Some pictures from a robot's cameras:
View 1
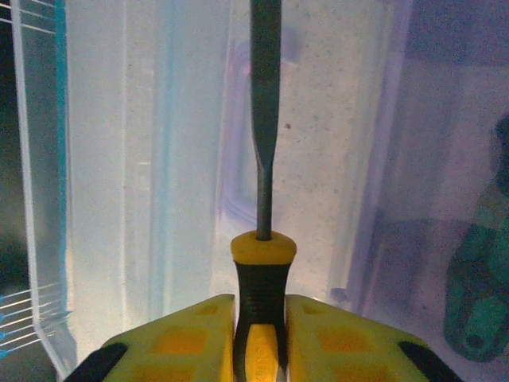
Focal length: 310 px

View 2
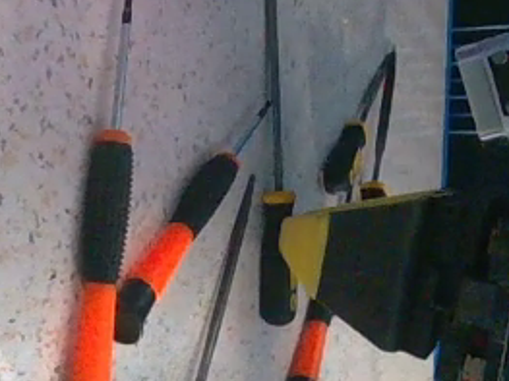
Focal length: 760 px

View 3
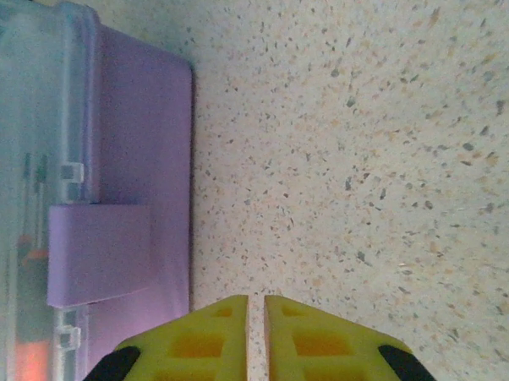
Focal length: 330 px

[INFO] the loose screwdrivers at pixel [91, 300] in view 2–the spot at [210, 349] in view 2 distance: 85mm
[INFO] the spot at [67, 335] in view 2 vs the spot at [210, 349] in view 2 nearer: The spot at [67, 335] in view 2
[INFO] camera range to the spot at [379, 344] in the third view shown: 63mm
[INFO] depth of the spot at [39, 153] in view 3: 146mm
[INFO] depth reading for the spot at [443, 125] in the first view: 145mm
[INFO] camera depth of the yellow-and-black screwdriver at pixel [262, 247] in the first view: 80mm
